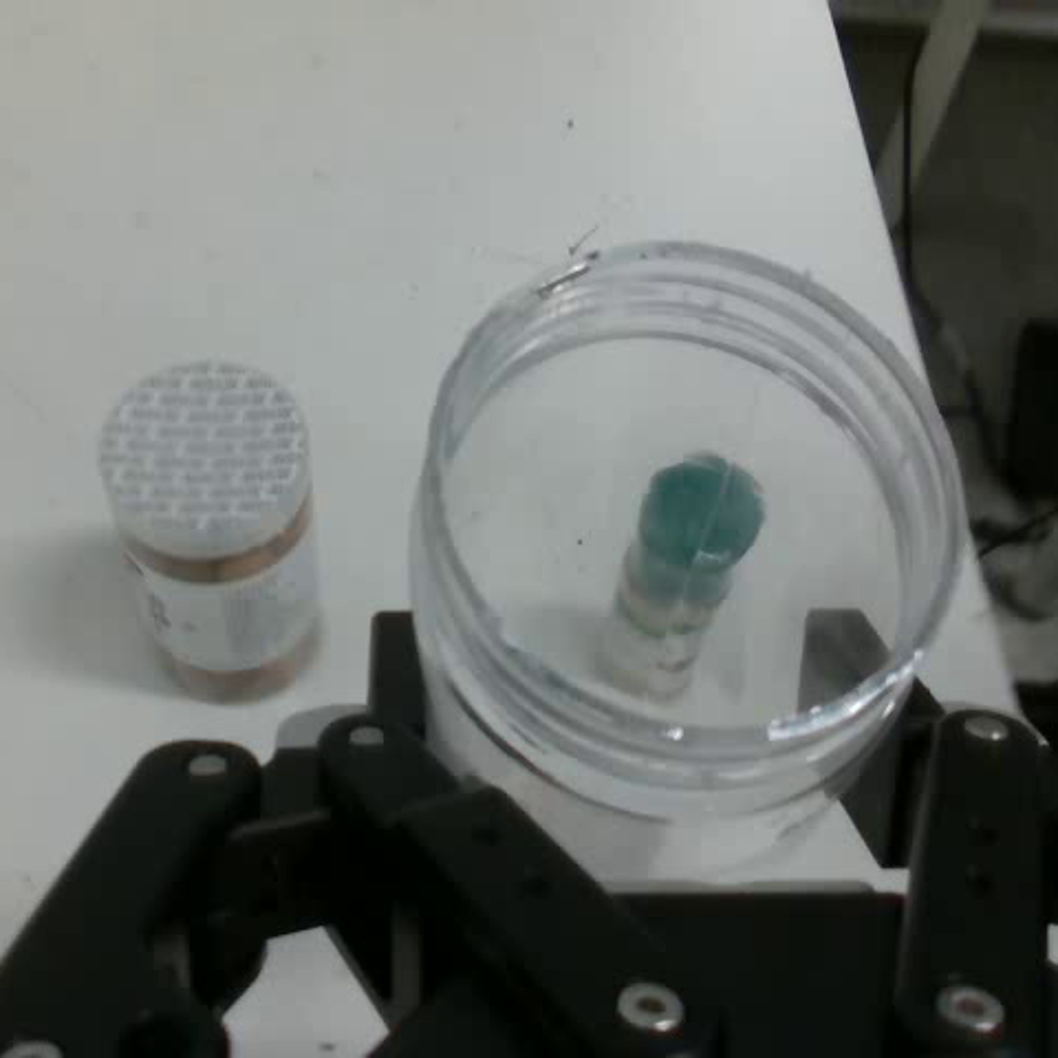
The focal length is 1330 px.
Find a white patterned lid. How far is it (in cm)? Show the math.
Pixel: (203, 446)
Edges: (100, 467), (306, 454)
Apparent span = √((306 - 100)² + (467 - 454)²) = 206 px
Actual span ≈ 6.1 cm
Depth = focal length · actual span / apparent span = 1330 · 6.1 / 206 = 39.4 cm
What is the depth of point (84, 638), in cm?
49.6
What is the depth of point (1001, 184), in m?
1.380
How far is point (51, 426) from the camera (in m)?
0.546
